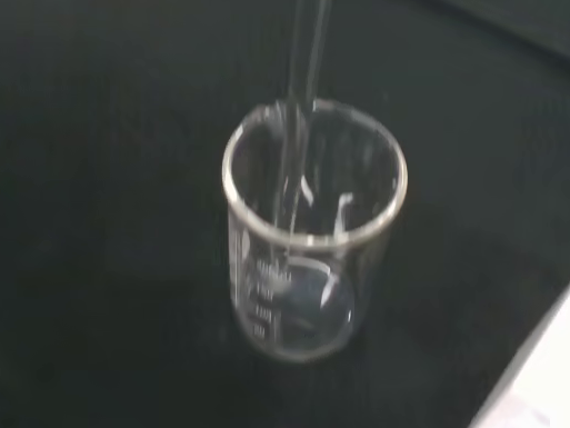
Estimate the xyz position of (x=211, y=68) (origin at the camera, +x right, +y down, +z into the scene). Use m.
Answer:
(-0.045, -0.091, 0.424)

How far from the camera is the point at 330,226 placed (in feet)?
0.979

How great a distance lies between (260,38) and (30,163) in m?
0.167

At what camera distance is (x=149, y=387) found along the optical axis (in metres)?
0.297

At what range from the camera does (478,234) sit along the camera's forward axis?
35.9 centimetres

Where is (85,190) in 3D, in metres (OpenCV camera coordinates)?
(-0.104, -0.012, 0.359)

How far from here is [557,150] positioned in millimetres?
401

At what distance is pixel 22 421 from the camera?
285mm

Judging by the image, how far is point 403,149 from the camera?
0.393 meters

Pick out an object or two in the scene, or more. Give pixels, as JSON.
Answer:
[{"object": "thin clear glass rod", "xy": [303, 88]}]

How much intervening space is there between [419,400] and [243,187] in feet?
0.416

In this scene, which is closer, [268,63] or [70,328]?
[70,328]

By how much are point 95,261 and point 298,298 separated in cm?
11.9

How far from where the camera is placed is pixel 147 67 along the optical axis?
0.420 metres

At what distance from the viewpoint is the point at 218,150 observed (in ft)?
1.256

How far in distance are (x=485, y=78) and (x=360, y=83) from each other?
83mm

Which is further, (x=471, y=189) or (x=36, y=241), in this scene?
(x=471, y=189)

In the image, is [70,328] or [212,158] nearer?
[70,328]
